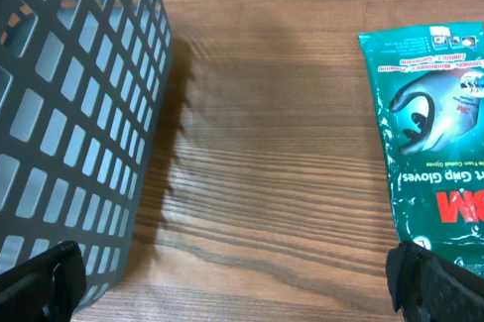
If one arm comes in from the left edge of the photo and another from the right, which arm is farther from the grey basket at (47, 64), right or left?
Right
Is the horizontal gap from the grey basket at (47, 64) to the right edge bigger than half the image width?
Yes
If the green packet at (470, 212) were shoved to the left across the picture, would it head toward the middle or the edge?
The middle
